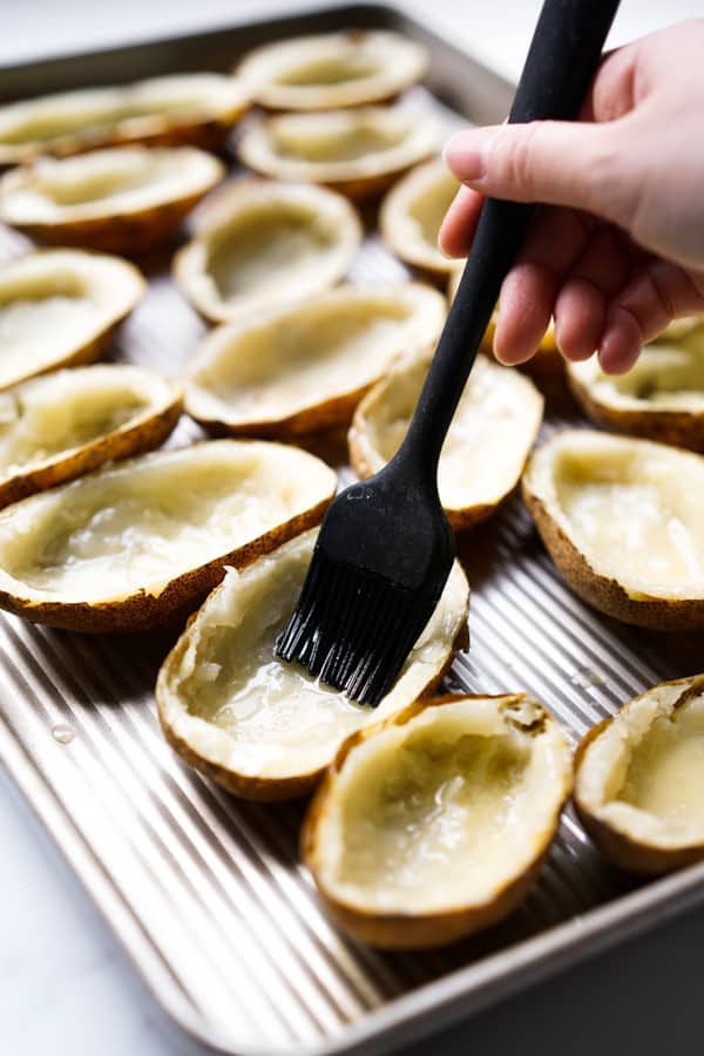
**Question:** How far apart, point to point, are the brown potato skin at <271, 784> and the potato half at <271, 694>?
**Answer:** 1.6 inches or so.

**Question:** Could you check if the potato half at <271, 694> is closer to the camera than 9.8 inches?
**Answer:** No.

**Question:** Between the point at <534, 271> and the point at <327, 854>, which is at greater depth?
**Answer:** The point at <534, 271> is deeper.

**Question:** Looking at this photo, what's the depth of the brown potato skin at <271, 784>?
**Answer:** It's roughly 18.8 inches from the lens.

